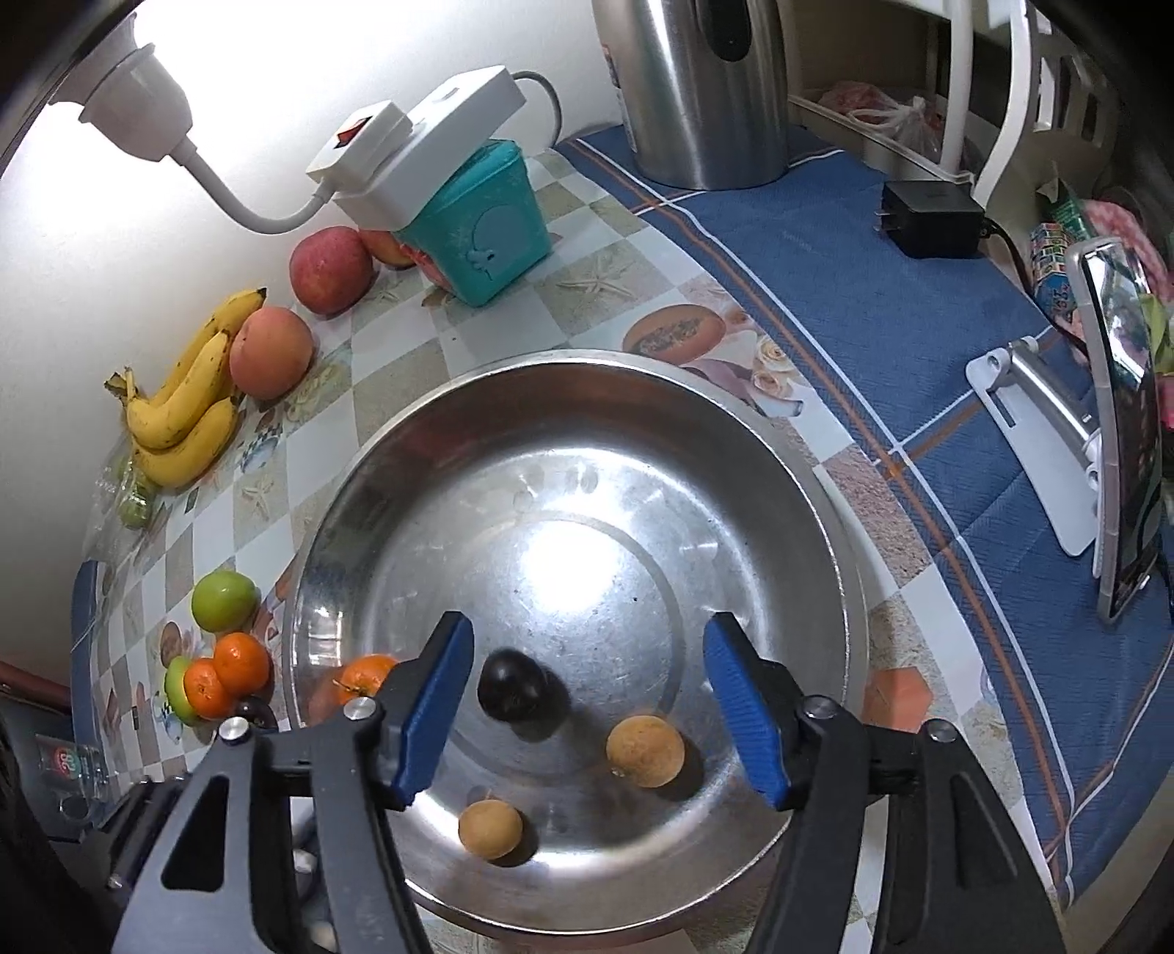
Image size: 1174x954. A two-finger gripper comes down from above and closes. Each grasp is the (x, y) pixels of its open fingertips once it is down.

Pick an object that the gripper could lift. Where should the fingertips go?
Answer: [[522, 625], [531, 747]]

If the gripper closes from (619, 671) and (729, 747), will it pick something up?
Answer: No

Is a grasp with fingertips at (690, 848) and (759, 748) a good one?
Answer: No

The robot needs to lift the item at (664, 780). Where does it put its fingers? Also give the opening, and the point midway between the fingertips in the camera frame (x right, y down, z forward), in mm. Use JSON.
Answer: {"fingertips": [[592, 710], [705, 782]], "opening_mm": 50, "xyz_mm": [22, 86, 143]}

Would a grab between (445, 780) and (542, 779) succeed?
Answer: No

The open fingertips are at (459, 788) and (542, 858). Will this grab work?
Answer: Yes

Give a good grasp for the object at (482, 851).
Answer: [[441, 815], [562, 829]]

